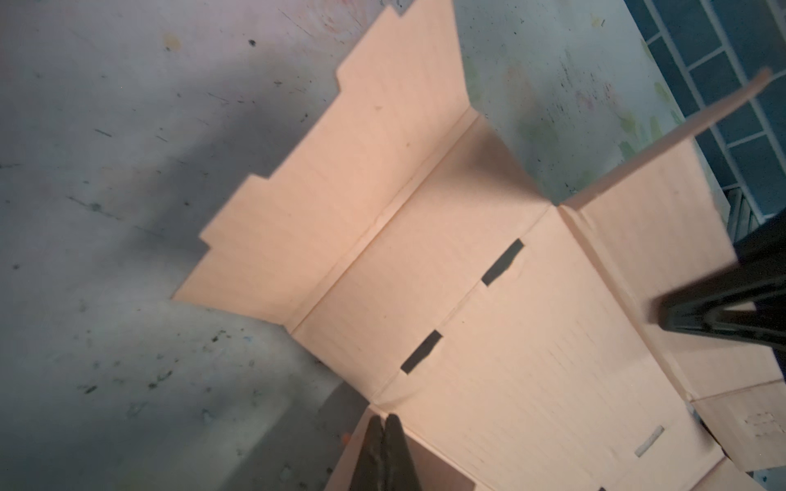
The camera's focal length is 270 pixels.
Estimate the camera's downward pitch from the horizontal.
58°
